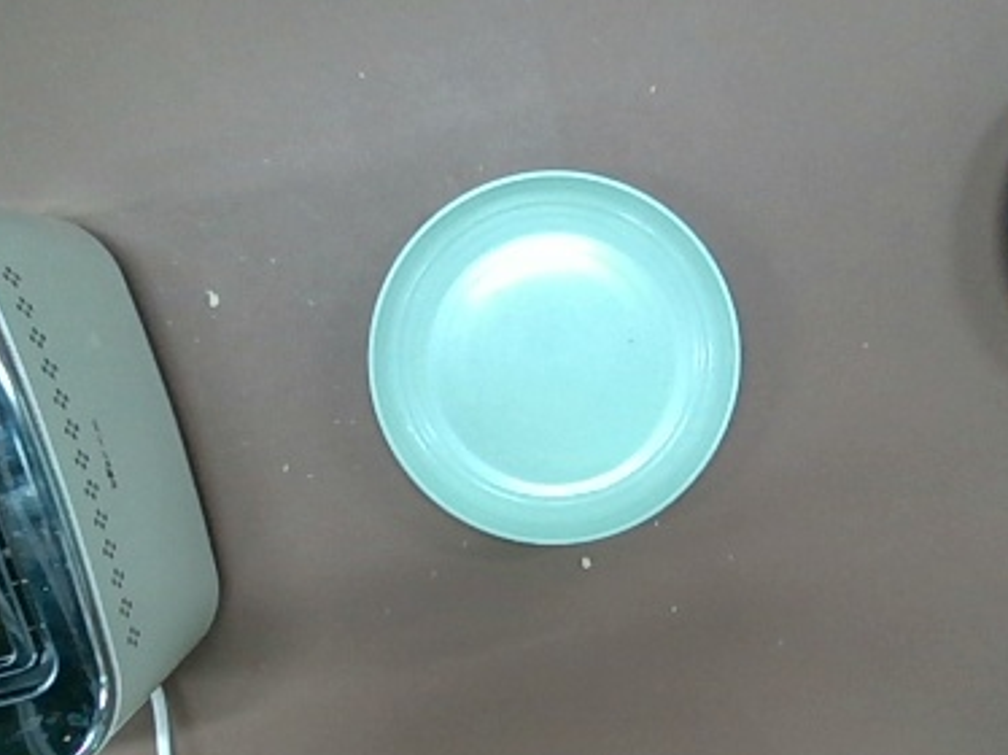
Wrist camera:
Query: need width of the mint-green plate at pixel (556, 322)
Report lengths in millimeters.
Result: From the image, the width of the mint-green plate at pixel (556, 322) is estimated at 199 millimeters.
Query: Which of these is closer to the viewer: the mint-green plate at pixel (556, 322) or the toaster at pixel (12, 314)?
Result: Weighing the mint-green plate at pixel (556, 322) against the toaster at pixel (12, 314) for camera distance, the nearer is the toaster.
